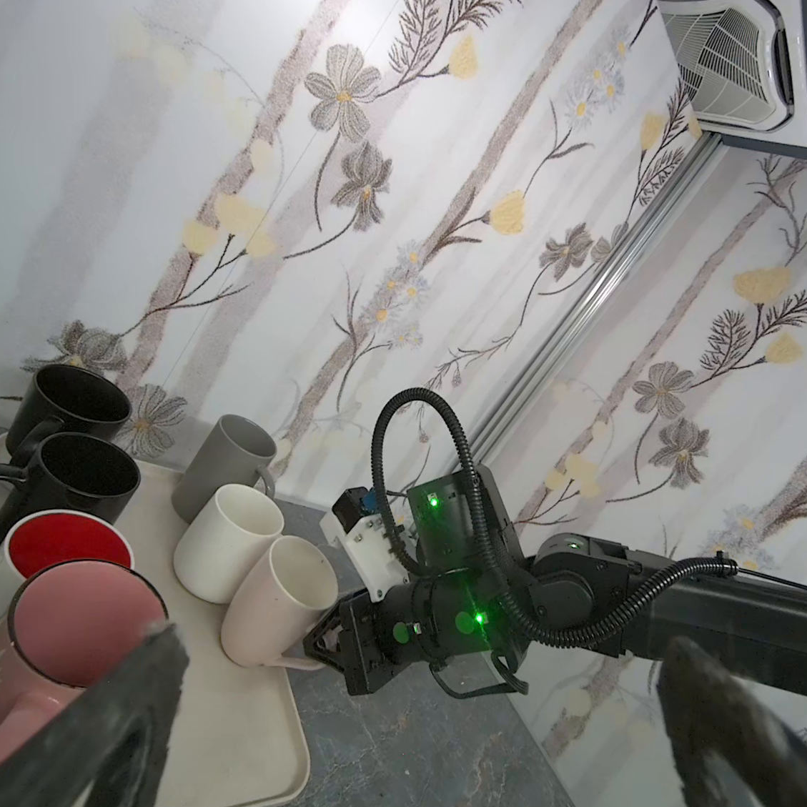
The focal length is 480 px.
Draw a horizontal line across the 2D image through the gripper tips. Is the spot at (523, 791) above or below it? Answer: Below
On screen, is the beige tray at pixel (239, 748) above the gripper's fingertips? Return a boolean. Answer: False
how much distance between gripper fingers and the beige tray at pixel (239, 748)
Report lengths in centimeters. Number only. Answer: 41.6
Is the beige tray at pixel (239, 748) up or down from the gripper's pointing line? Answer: down
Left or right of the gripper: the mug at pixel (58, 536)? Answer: left
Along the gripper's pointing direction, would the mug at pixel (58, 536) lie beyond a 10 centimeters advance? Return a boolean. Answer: True
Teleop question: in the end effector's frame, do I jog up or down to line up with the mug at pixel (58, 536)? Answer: down
